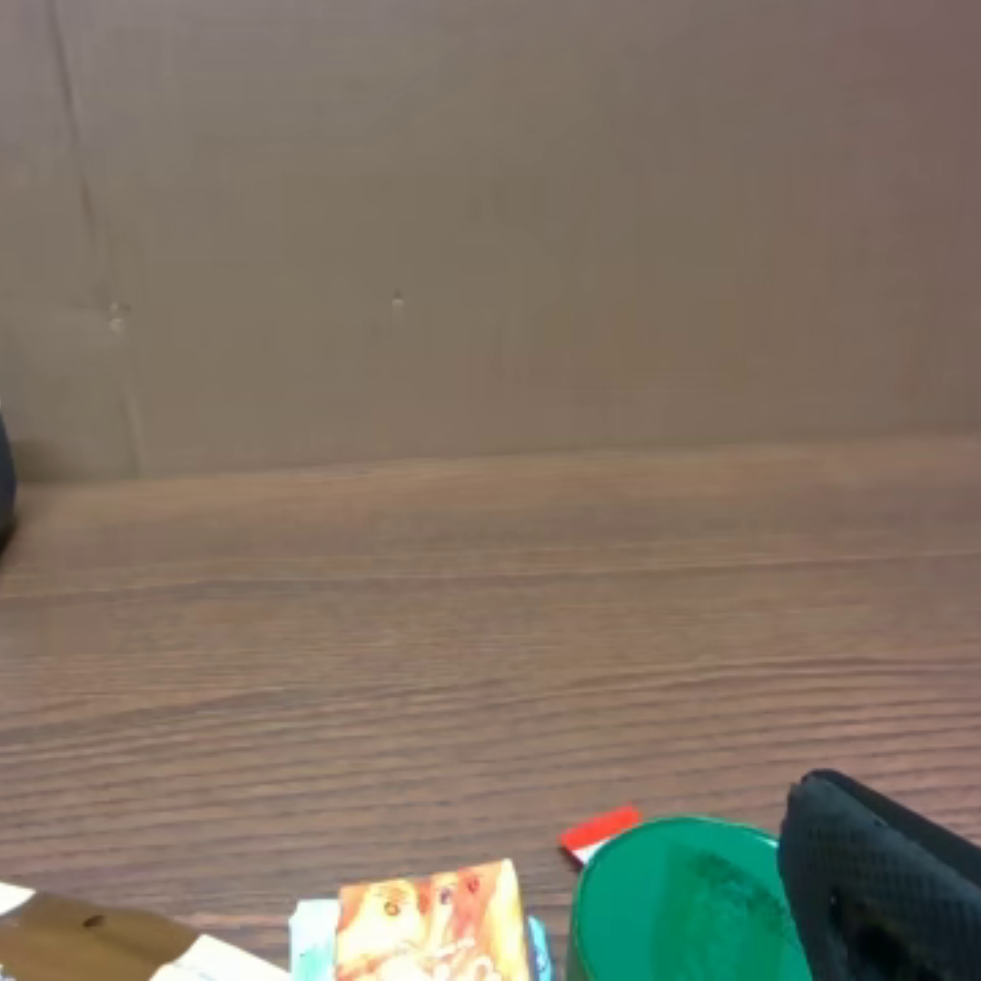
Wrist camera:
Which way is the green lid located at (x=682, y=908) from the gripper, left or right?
The answer is right.
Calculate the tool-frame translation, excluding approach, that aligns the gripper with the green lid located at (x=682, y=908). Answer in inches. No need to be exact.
The gripper should go 3 in right and 4 in down.
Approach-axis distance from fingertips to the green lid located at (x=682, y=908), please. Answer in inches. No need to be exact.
Roughly 3 in ahead of the tips.
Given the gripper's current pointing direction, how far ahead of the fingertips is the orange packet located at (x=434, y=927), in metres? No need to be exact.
0.09 m ahead.
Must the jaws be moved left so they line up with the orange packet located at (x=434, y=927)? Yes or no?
No.
